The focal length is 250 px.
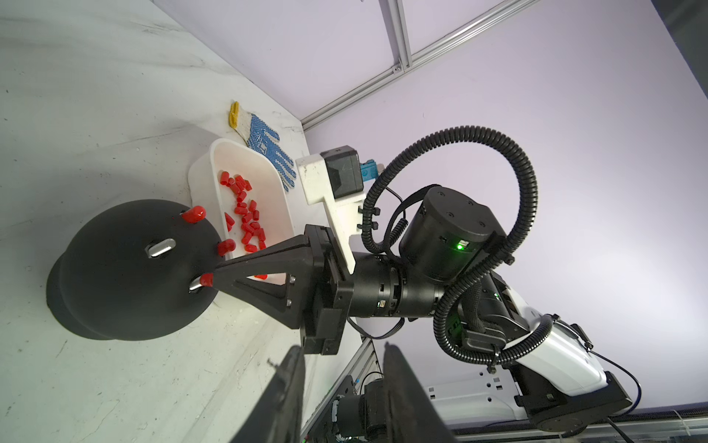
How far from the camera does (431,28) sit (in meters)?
0.692

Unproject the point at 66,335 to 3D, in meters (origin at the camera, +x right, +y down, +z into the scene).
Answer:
(-0.241, 0.093, 0.212)

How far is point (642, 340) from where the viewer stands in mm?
581

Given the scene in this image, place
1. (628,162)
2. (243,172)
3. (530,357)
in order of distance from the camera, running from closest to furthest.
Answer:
(530,357), (243,172), (628,162)

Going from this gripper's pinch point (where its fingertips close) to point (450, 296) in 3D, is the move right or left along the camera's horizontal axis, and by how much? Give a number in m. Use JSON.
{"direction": "right", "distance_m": 0.091}

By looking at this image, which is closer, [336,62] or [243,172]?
[243,172]

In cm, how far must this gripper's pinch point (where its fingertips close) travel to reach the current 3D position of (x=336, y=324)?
9.7

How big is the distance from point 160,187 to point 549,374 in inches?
21.70

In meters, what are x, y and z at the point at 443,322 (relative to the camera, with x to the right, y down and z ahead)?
(0.087, 0.089, 0.229)

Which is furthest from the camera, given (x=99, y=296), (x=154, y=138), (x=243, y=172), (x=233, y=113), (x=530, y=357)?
(x=233, y=113)

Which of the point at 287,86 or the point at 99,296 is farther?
the point at 287,86

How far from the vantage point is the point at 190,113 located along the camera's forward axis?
41.8 cm

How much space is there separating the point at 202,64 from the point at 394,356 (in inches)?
23.71

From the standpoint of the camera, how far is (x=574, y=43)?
64.2cm

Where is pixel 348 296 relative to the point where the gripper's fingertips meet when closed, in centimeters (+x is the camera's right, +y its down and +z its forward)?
(0.0, 0.3, 8.7)

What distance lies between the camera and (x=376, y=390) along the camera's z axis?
0.232 feet

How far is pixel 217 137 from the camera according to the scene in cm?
46.0

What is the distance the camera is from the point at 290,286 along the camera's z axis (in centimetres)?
20.5

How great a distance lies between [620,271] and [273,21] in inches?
38.24

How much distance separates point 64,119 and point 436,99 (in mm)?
803

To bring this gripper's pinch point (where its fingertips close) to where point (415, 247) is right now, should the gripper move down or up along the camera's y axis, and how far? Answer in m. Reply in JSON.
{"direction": "up", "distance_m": 0.027}

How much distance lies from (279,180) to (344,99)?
49.7 cm

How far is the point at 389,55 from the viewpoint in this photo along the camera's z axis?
751 mm

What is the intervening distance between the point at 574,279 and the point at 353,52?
80.8 cm

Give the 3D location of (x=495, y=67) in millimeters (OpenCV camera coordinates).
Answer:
(420, -403, 711)

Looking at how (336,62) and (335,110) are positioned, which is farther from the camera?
(335,110)

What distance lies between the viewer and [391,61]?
30.38 inches
